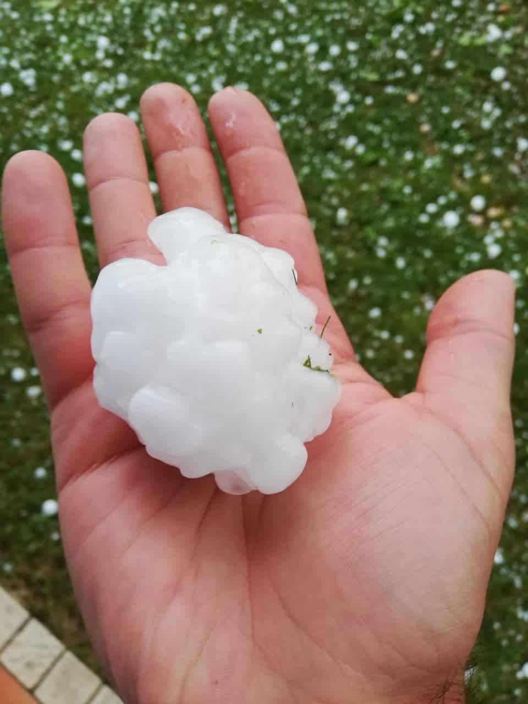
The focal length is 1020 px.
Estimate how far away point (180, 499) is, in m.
0.264
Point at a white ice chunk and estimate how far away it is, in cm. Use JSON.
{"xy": [213, 356], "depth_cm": 24.3}
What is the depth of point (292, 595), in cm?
24.9
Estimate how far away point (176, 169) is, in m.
0.327
